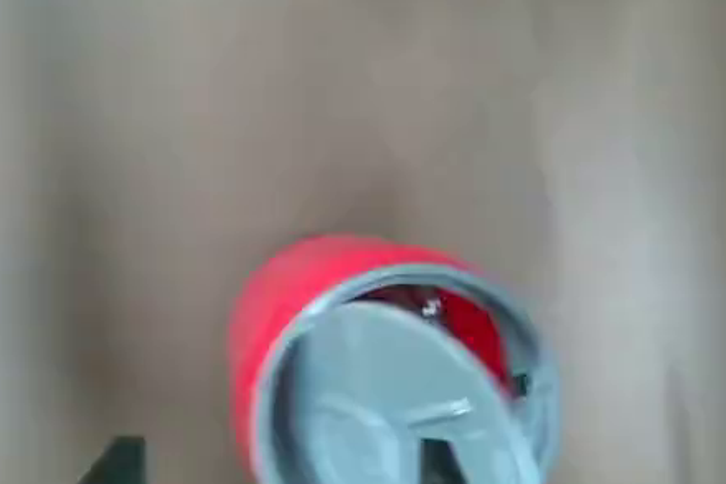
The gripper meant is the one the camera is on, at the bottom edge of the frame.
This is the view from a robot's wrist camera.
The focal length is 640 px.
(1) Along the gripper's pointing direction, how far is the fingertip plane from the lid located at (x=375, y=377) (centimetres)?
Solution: 17.0
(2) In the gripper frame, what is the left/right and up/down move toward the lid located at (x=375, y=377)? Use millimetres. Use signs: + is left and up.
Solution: (-35, -34)
